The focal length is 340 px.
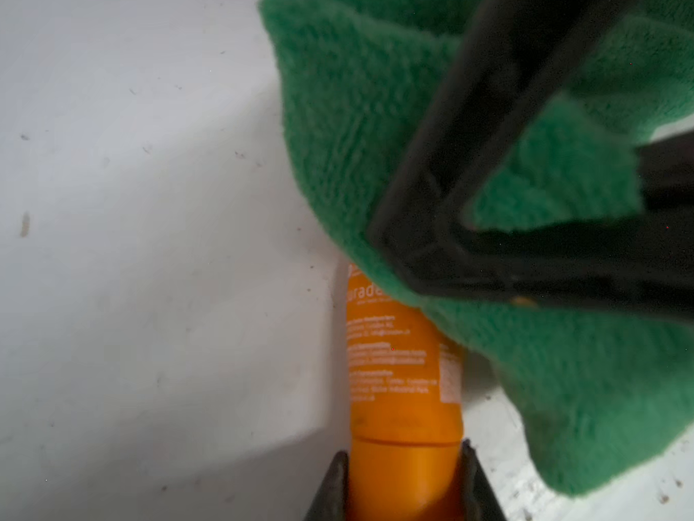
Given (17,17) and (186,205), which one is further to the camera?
(17,17)

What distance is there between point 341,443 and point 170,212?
0.288ft

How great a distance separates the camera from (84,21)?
0.150m

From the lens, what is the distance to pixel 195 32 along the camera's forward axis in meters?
0.145

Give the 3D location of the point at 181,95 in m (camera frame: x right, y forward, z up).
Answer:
(-0.058, 0.136, 0.056)

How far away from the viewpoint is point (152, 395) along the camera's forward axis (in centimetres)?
10.7

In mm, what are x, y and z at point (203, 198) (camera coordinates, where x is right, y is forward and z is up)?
(-46, 123, 19)

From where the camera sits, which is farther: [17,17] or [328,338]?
[17,17]

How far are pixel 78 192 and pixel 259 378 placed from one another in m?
0.084

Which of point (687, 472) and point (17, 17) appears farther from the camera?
point (17, 17)

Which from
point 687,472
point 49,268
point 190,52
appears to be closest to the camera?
point 687,472

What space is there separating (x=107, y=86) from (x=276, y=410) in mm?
124

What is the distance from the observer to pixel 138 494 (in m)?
0.099

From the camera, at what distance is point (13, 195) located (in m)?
0.128

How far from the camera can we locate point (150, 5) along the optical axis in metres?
0.151

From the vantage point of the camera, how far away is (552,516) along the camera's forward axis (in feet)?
0.289

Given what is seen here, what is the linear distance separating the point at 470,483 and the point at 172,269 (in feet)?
0.337

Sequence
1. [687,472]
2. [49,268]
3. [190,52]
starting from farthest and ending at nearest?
[190,52]
[49,268]
[687,472]

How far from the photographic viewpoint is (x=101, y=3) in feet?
0.499

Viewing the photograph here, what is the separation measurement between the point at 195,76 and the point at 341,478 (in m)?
0.137

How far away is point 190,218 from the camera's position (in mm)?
121

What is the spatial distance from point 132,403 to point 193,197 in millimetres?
61

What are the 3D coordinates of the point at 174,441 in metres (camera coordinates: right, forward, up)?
(-0.047, 0.103, -0.047)
